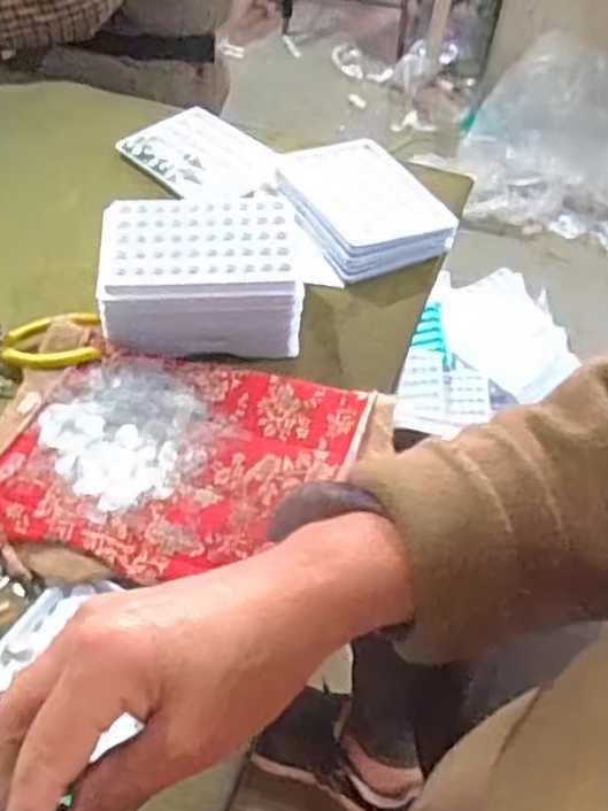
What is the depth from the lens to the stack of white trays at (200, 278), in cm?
55.0
